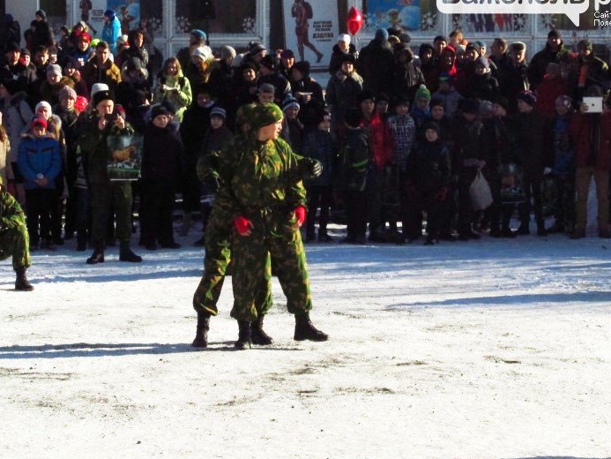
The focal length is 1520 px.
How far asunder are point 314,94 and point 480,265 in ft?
12.4

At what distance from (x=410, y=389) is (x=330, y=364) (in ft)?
3.10

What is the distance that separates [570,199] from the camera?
57.8 ft

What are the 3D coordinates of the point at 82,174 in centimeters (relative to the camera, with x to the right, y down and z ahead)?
(-240, -59, 1632)

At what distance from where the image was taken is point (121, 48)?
1991 cm

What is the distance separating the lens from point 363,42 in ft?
80.0

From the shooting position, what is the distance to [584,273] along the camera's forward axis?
14723 mm

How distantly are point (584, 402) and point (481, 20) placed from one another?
16987 mm

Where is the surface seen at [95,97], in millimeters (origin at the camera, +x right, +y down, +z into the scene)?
(-2161, -1357, 15641)

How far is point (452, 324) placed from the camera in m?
11.7

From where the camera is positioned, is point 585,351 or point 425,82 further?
point 425,82

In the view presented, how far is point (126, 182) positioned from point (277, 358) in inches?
217

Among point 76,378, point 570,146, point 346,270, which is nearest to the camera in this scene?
point 76,378

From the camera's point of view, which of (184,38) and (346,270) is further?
(184,38)

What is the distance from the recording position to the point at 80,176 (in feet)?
53.7

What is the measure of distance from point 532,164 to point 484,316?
19.3 feet

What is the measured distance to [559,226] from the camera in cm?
1785

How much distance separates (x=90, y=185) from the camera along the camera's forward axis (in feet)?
50.6

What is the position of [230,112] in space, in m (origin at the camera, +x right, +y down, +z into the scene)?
(-0.86, -1.34, 17.46)

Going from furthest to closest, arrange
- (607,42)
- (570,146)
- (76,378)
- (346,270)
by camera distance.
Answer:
1. (607,42)
2. (570,146)
3. (346,270)
4. (76,378)

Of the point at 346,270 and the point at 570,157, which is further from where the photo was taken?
the point at 570,157

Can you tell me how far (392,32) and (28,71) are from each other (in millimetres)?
5006

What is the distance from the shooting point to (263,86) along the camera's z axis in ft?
53.9
